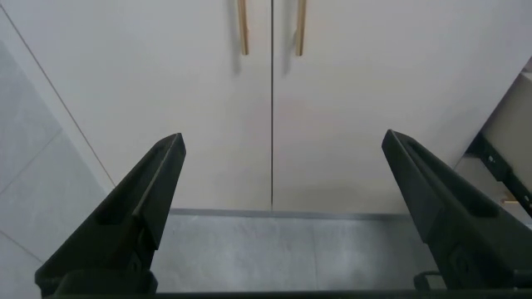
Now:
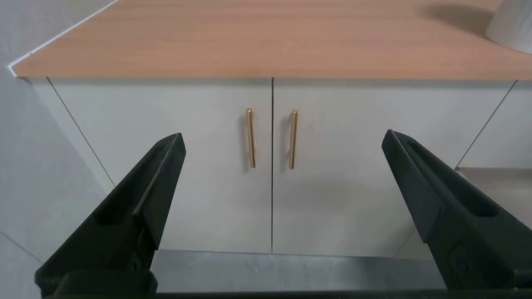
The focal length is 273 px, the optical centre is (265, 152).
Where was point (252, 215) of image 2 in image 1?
[246, 147]
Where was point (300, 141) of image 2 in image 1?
[310, 0]
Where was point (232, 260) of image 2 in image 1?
[224, 223]
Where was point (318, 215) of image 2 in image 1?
[332, 143]
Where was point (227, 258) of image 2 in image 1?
[218, 222]
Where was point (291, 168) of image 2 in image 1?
[298, 55]
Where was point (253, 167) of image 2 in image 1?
[246, 55]
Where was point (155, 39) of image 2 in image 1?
out of view
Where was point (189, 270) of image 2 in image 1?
[172, 235]
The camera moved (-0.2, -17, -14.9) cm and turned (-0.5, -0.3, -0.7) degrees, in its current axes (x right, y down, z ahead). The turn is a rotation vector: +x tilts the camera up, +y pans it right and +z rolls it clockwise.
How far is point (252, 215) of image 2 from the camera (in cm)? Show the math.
Same point in image 1: (246, 147)
Lens distortion: small
Corrected for the turn = (246, 147) rotated by (0.5, 0.3, 0.7) degrees = (248, 144)
Disparity in y = 144 - 215 = -71 px
Pixels from centre = 144 - 152 = -8 px
Depth = (focal length * move down - pixels from centre * move ahead) / disparity = (273 * (-17) - (-8) * (-14.9)) / (-71) = (-4641 - 119.2) / (-71) = -4760.2 / (-71) = 67.0 cm
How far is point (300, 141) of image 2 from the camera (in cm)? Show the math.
Same point in image 1: (310, 0)
Lens distortion: small
Corrected for the turn = (310, 0) rotated by (0.5, 0.3, 0.7) degrees = (314, -3)
Disparity in y = -3 - 141 = -144 px
Pixels from centre = -3 - 152 = -155 px
Depth = (focal length * move down - pixels from centre * move ahead) / disparity = (273 * (-17) - (-155) * (-14.9)) / (-144) = (-4641 - 2309.5) / (-144) = -6950.5 / (-144) = 48.3 cm
